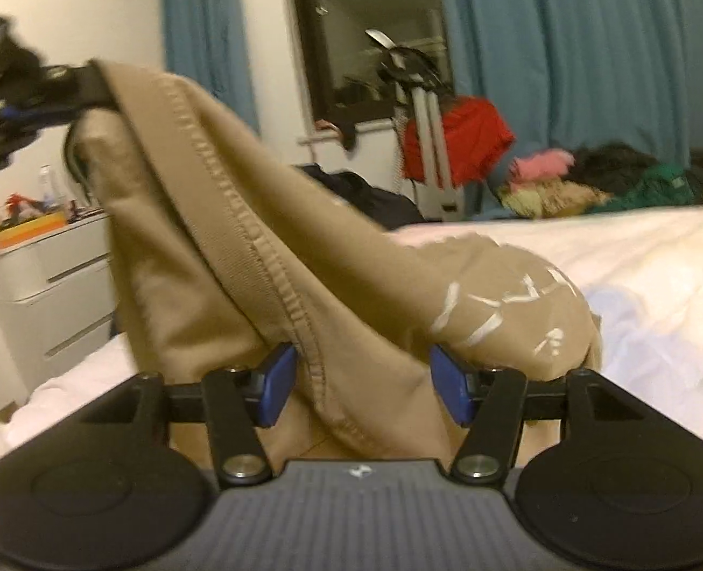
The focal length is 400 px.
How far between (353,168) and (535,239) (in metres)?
1.333

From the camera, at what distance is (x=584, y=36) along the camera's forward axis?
44.17 inches

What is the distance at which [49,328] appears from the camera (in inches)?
36.65

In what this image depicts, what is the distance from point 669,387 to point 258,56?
79.82 inches

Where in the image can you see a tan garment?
[227,245]

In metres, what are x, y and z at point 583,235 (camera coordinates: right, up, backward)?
(0.337, 0.067, -0.508)

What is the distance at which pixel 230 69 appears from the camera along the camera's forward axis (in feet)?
5.522

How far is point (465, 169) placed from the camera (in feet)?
4.050

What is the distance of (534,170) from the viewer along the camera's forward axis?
49.41 inches

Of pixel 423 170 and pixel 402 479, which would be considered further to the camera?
pixel 423 170

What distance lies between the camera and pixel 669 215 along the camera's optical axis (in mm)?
485

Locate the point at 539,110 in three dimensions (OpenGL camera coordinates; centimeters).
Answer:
(71.1, 65.3, -128.7)

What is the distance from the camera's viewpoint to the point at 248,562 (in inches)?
1.64

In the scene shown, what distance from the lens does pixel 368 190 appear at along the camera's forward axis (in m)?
0.664

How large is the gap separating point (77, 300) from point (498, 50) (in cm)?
170.7

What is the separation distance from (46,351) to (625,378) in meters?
1.312

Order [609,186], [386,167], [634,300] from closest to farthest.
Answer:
[634,300] < [609,186] < [386,167]

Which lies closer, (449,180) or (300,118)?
(449,180)

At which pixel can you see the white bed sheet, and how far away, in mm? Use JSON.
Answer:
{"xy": [652, 288], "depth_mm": 345}
